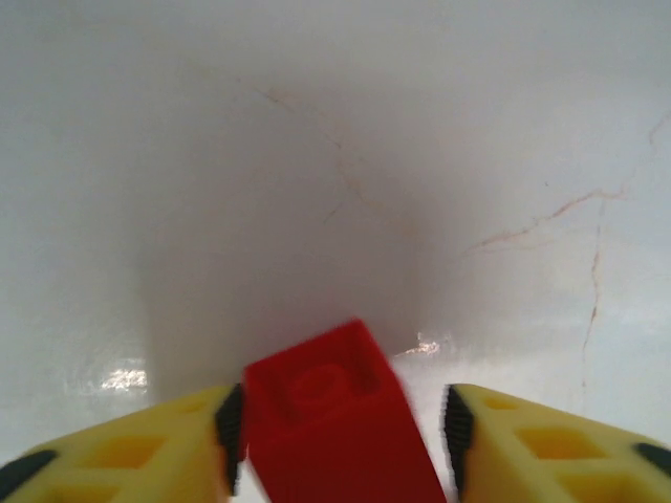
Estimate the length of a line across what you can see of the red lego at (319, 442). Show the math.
Real size ≈ 3.0 cm
Opposite edges: (255, 469), (408, 407)
Size in pixels = √((408 - 255)² + (469 - 407)²) = 165 px
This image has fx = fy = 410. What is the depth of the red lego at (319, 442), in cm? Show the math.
Depth = focal length × real size / size in pixels = 410 × 3.0 / 165 = 7.5 cm
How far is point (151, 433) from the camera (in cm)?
7.1
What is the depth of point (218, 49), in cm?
8.4
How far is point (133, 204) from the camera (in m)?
0.088
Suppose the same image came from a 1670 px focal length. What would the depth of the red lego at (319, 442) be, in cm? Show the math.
Depth = focal length × real size / size in pixels = 1670 × 3.0 / 165 = 30.4 cm
